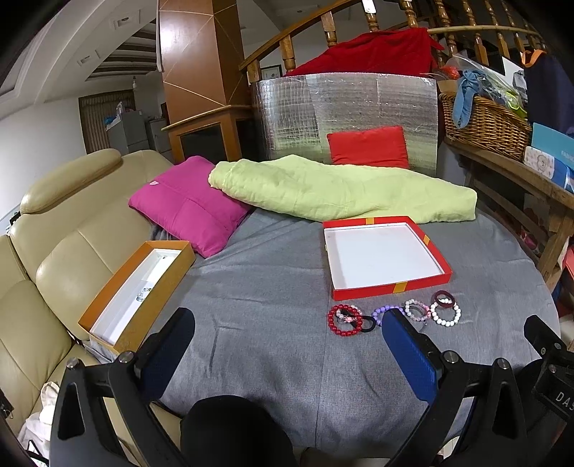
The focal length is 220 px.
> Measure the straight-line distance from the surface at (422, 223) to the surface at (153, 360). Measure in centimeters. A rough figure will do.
72
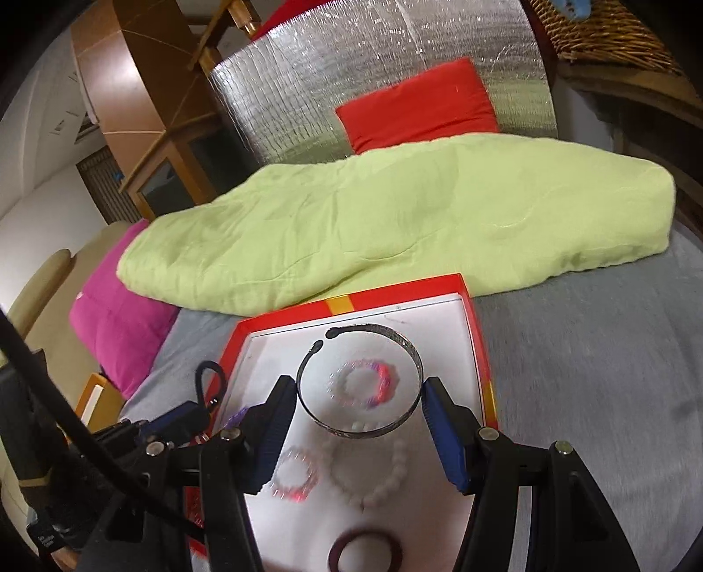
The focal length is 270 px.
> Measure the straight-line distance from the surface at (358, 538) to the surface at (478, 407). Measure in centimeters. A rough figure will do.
12
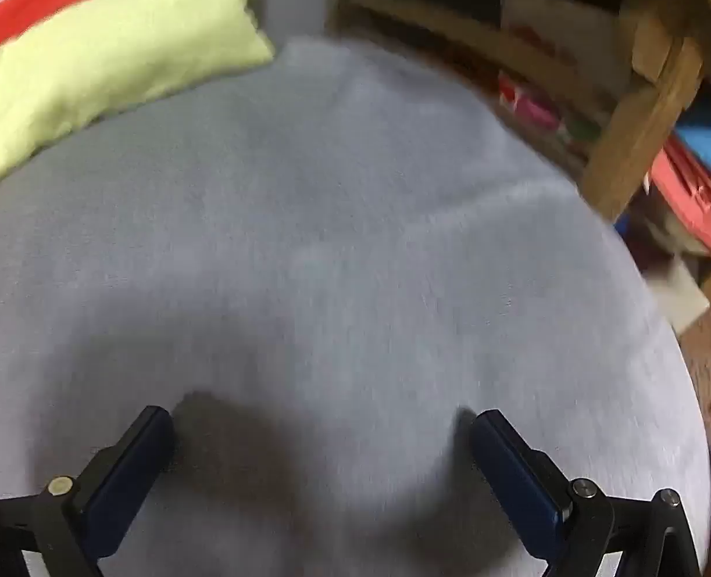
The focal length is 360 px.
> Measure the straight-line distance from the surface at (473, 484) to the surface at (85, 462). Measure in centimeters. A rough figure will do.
13
